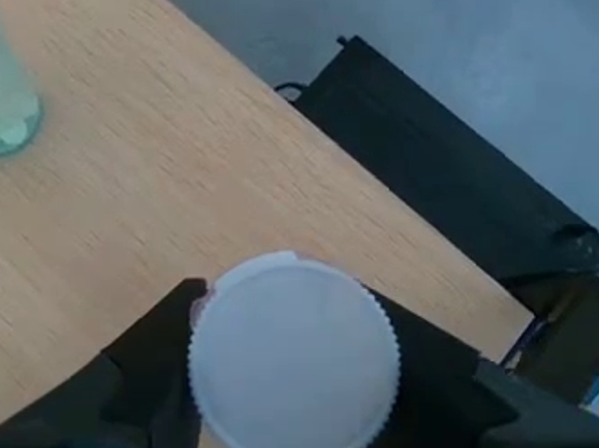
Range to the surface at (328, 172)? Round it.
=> 6 inches
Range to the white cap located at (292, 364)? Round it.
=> 3 inches
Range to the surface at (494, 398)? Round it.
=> 3 inches
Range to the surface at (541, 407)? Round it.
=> 3 inches
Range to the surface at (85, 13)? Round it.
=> 5 inches
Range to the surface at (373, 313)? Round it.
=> 3 inches
